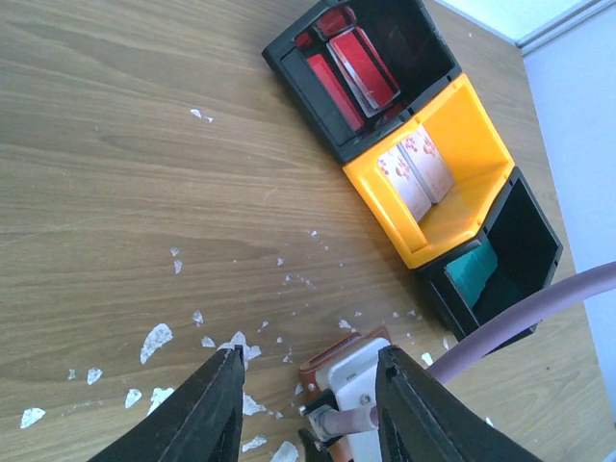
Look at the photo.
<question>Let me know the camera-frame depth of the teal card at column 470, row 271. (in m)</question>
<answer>0.446 metres</answer>
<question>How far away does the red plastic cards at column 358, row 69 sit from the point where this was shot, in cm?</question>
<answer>40.7 centimetres</answer>
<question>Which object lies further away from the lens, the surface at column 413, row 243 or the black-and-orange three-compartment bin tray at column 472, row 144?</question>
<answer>The black-and-orange three-compartment bin tray at column 472, row 144</answer>
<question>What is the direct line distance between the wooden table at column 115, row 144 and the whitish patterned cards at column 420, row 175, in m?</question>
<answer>0.311 metres</answer>
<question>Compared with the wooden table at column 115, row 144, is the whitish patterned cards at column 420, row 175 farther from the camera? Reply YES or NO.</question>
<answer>YES</answer>
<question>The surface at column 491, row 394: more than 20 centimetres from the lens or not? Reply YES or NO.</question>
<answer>YES</answer>
